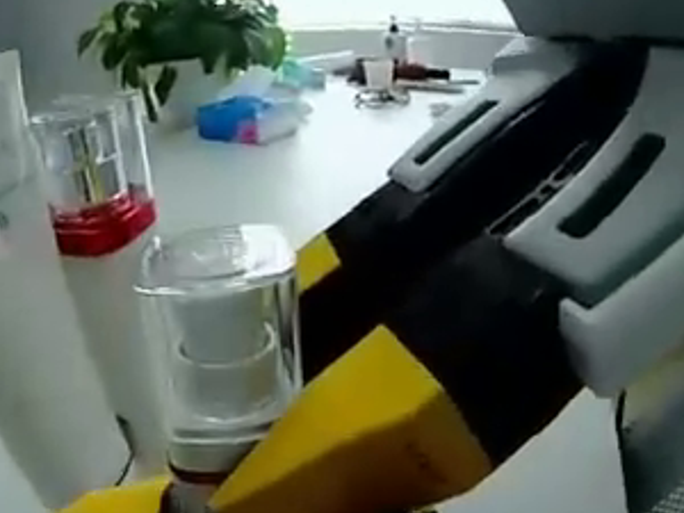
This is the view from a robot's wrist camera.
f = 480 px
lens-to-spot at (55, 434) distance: 121 millimeters
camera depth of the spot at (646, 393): 226 millimeters
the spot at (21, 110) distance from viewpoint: 112 millimeters
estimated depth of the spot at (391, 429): 64 millimeters
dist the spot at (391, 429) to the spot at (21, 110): 128 millimeters
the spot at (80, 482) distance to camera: 132 millimeters
